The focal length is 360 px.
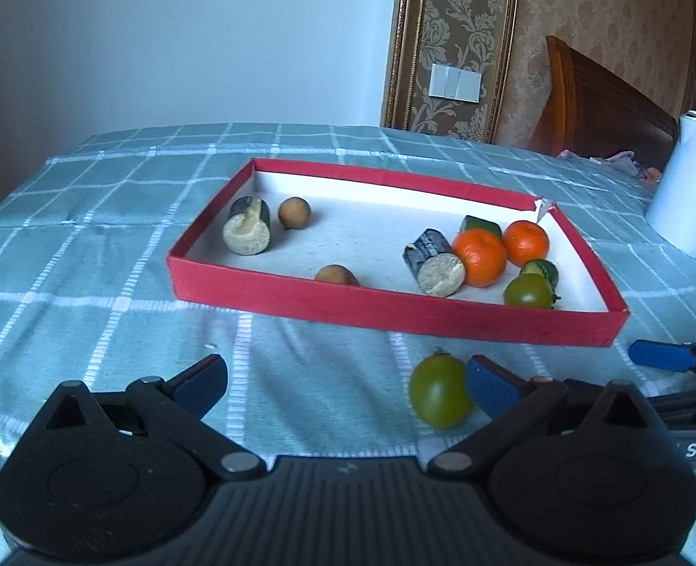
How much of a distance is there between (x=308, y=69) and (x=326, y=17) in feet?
0.467

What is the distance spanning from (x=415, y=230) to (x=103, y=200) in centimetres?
32.6

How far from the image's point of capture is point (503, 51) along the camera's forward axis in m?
0.832

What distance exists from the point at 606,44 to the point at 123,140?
1785mm

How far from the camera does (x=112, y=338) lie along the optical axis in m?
0.187

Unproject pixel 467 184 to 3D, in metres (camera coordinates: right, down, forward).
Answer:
(0.123, -0.101, 0.351)

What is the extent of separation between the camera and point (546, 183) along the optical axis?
51.7 cm

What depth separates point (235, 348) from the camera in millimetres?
198

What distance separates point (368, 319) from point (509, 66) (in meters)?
1.050

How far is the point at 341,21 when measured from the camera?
0.713 m

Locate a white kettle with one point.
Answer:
(694, 190)

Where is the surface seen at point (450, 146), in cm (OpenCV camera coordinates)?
(18.5, -24.4, 60.7)

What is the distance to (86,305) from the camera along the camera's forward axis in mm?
204

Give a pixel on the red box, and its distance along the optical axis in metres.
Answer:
(358, 304), 0.204 metres

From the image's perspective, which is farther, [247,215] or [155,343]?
[247,215]

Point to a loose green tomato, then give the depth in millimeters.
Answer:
(438, 395), 155 millimeters

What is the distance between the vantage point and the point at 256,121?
2.609 feet

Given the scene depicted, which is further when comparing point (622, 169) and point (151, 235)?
point (622, 169)

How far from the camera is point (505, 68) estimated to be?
2.845 ft

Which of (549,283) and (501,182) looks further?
(501,182)
